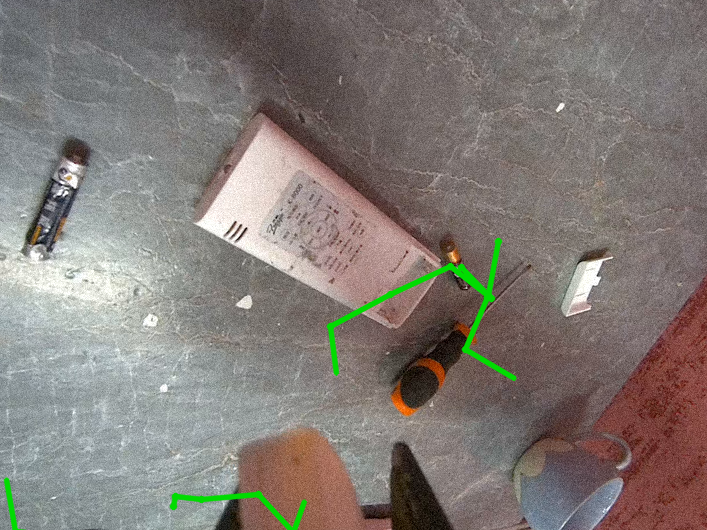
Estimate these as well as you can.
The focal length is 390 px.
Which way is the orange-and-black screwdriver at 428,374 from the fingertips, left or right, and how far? Close to 7.4 cm right.
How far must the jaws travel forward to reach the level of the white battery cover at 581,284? Estimated 25.5 cm.
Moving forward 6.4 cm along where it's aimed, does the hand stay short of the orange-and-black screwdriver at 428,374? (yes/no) yes
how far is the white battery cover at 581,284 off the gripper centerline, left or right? Something like 24.3 cm right.
